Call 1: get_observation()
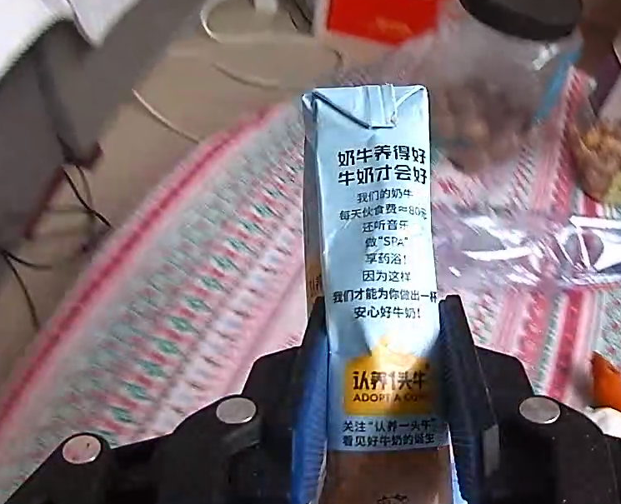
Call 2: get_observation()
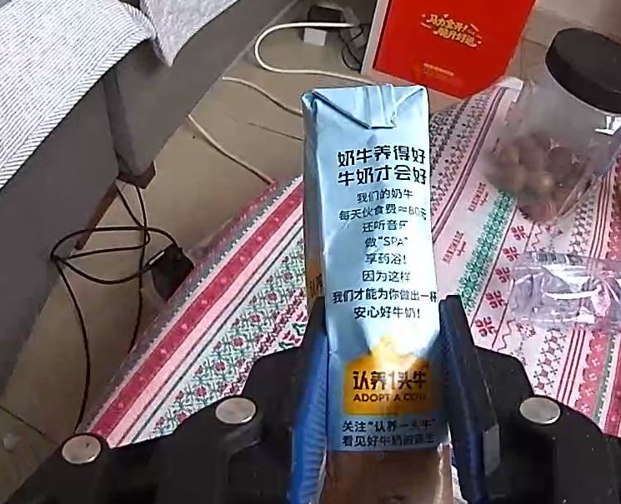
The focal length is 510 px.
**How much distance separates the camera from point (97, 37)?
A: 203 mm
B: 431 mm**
B

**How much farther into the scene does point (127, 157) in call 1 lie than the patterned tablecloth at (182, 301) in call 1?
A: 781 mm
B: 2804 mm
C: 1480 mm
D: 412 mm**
D

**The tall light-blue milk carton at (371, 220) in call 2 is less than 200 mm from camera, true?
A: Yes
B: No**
A

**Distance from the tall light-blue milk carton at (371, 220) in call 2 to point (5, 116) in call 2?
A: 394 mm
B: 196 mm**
A

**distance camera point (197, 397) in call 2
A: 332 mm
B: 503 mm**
A

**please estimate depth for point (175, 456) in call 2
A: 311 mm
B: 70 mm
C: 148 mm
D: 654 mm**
B

